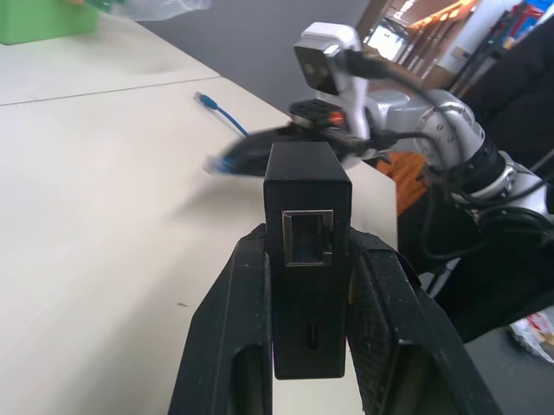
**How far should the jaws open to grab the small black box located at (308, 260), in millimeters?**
18

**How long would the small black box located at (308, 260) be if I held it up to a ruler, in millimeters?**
70

